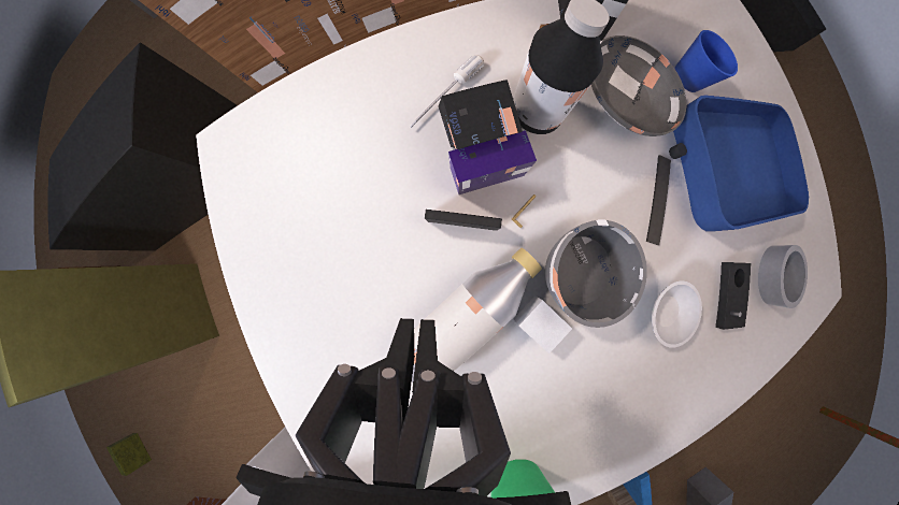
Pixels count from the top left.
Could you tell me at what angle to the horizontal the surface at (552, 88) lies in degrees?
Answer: 90
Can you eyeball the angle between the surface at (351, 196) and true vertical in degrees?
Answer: 90
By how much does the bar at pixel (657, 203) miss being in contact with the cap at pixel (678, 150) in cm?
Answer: 0.6
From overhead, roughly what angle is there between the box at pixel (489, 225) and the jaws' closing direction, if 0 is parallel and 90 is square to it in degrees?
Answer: 5
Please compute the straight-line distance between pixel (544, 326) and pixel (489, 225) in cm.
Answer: 11.5
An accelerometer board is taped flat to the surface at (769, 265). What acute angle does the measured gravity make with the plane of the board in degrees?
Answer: 0
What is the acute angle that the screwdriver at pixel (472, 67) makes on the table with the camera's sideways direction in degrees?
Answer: 49
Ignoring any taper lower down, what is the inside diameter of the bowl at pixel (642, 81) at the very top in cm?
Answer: 13.3
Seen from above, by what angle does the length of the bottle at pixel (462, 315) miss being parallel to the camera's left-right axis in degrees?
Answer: 44
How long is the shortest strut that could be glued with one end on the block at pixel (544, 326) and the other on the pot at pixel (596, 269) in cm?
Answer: 0.7
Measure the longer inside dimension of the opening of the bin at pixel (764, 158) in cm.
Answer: 24.8
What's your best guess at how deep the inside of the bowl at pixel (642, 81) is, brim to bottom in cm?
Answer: 3.8
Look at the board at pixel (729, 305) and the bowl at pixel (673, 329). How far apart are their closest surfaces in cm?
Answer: 5.9
